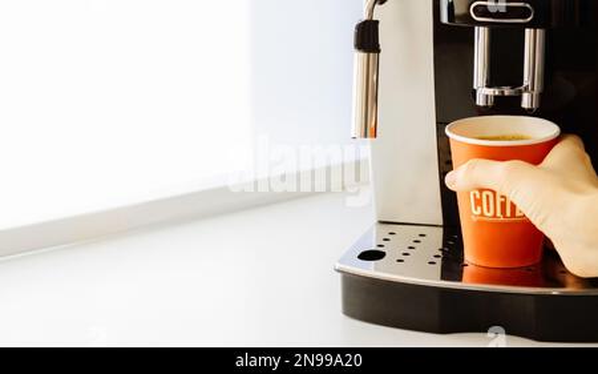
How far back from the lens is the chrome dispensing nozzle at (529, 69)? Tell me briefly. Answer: 129 centimetres from the camera.
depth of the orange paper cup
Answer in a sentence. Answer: It's about 128 centimetres away.
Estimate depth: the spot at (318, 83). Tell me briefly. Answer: Roughly 171 centimetres from the viewpoint.
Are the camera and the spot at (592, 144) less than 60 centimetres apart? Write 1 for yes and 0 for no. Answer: 0
